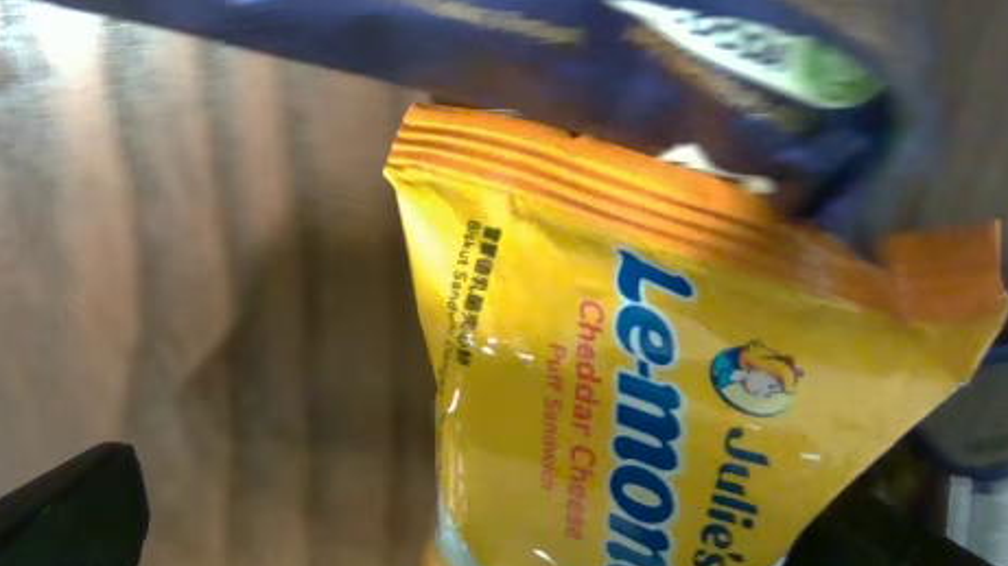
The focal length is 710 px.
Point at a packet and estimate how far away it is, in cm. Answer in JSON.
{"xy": [689, 363], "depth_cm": 6.6}
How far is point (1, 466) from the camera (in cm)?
11.1
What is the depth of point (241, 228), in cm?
9.3
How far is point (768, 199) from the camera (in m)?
0.07
